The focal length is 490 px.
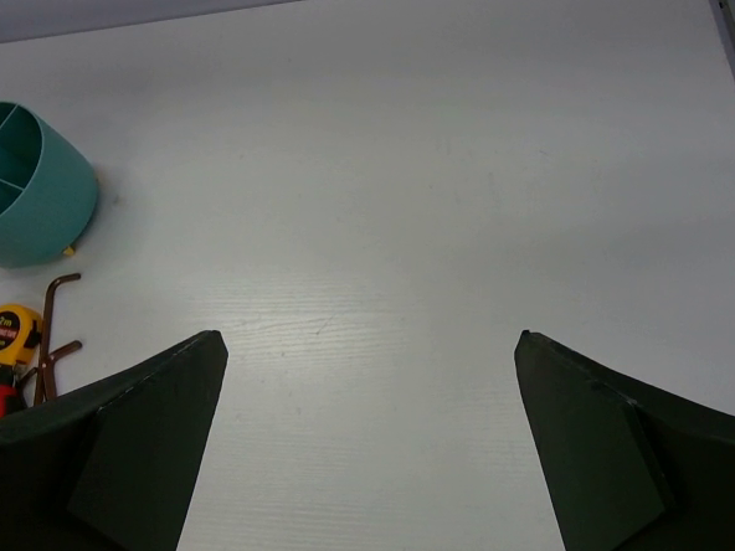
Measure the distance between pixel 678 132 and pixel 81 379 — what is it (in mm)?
593

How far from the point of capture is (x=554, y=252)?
41.8 centimetres

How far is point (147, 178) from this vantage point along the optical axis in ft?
1.718

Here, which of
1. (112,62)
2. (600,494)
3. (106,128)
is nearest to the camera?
(600,494)

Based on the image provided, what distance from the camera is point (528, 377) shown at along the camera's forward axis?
0.137 metres

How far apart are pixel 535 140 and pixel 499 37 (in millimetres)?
135

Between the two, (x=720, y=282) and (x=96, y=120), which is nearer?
(x=720, y=282)

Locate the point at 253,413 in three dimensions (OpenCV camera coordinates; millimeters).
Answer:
(-96, 117, 412)

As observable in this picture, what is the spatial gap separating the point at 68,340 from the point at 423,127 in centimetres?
40.5

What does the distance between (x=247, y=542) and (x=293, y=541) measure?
0.037 metres

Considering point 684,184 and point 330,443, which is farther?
point 684,184

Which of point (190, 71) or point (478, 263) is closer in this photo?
point (478, 263)

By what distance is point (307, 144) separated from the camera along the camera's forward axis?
50.3 centimetres

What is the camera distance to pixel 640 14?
492mm

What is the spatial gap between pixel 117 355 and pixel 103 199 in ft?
0.588

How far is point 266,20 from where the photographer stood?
57.8 centimetres

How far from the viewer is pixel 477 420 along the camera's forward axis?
0.381 m

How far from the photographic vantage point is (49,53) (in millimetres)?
626

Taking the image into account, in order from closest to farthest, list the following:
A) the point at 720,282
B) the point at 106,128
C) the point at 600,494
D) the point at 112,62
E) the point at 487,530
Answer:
1. the point at 600,494
2. the point at 487,530
3. the point at 720,282
4. the point at 106,128
5. the point at 112,62

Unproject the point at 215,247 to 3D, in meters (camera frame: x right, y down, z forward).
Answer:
(-0.148, -0.027, 0.477)

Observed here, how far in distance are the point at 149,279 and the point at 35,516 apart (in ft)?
1.455

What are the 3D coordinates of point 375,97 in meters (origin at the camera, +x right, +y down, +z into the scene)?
(0.009, -0.186, 0.510)

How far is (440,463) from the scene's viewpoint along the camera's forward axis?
1.227 ft
